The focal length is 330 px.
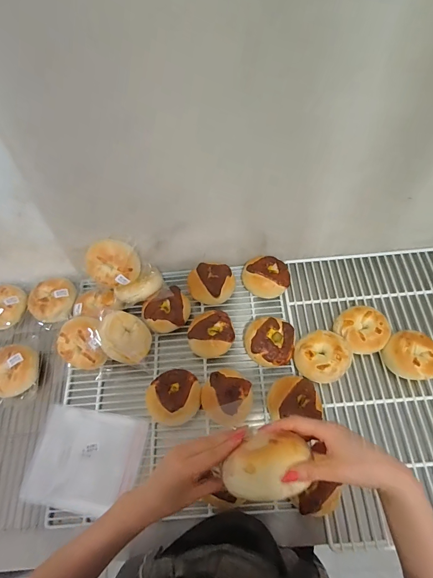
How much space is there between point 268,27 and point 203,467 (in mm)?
577

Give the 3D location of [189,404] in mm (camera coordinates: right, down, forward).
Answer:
(-51, 223, 618)

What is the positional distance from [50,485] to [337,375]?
58.4 centimetres

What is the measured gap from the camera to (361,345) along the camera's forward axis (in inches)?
26.56

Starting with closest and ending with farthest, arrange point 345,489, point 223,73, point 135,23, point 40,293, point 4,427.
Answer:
point 135,23 < point 223,73 < point 345,489 < point 4,427 < point 40,293

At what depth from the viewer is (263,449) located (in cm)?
35.5

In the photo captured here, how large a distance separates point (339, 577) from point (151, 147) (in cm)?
129.9

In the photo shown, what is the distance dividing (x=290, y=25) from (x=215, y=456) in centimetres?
56.7

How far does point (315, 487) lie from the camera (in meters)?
0.533

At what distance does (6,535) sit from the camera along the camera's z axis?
56.4 cm

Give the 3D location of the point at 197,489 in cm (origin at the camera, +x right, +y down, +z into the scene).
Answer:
(-2.1, 23.4, 36.6)

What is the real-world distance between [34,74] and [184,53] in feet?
0.663

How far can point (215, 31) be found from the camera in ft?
1.612

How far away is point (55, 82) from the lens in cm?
45.2

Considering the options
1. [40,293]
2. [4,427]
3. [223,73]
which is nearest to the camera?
[223,73]

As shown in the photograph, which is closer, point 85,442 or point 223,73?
point 223,73

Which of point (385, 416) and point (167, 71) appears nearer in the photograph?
point (167, 71)

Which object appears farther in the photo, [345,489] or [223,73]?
[345,489]

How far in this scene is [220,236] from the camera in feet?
2.332

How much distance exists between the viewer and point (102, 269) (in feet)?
2.310

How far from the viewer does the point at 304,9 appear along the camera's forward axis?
47.1cm

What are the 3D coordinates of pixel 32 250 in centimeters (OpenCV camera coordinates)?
(-40.3, -8.1, 74.4)

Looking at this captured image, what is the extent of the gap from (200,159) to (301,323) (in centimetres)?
40.2
